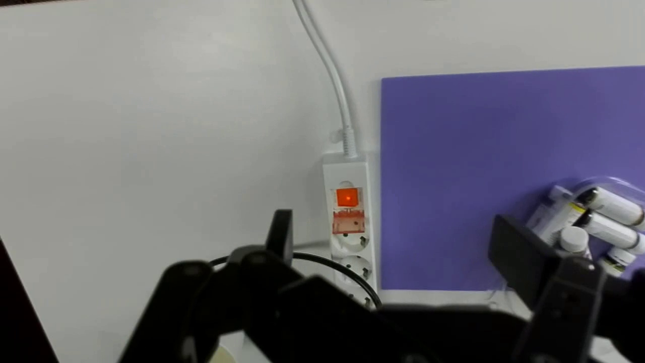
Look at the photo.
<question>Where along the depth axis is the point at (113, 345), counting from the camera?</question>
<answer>Around 544 millimeters</answer>
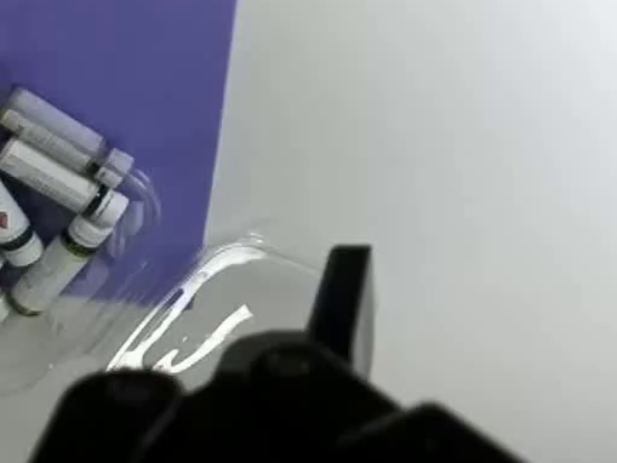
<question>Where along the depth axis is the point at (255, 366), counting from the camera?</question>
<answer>Around 119 millimeters</answer>
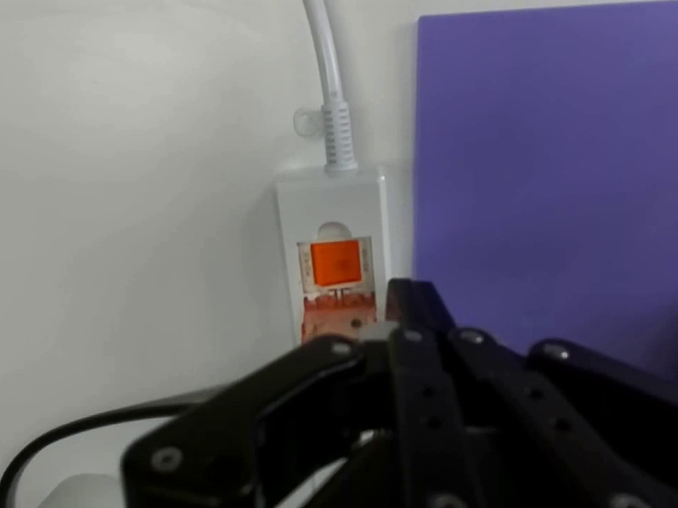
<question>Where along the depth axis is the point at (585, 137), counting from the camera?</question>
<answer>Around 250 millimeters</answer>
